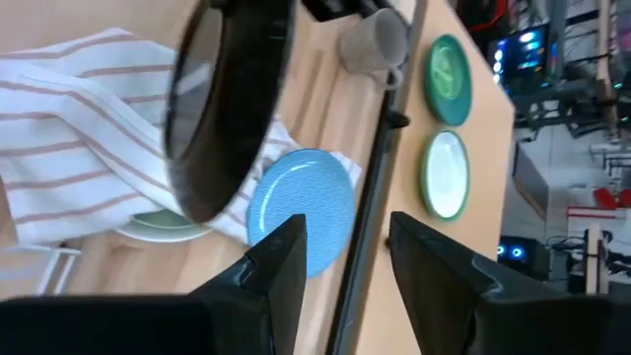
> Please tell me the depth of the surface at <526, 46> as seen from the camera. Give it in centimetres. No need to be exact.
The depth is 300 centimetres.
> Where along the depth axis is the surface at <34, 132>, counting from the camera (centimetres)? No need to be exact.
It's 32 centimetres away.
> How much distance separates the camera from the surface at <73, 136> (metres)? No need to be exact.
Maybe 0.33 metres.
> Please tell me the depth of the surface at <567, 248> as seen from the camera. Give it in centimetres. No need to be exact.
256 centimetres.
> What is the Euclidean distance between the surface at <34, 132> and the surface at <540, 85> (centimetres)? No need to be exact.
~365 centimetres
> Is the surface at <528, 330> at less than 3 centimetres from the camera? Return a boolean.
false
